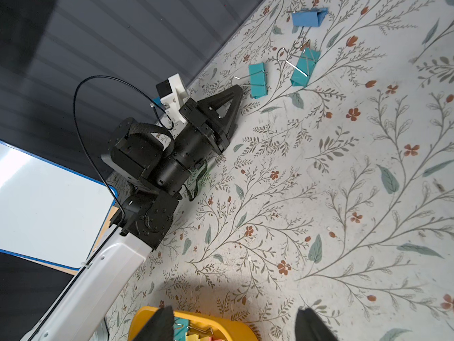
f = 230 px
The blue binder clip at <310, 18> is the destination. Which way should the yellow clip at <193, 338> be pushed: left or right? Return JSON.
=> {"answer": "right"}
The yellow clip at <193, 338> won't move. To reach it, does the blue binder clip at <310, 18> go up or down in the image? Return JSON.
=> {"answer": "down"}
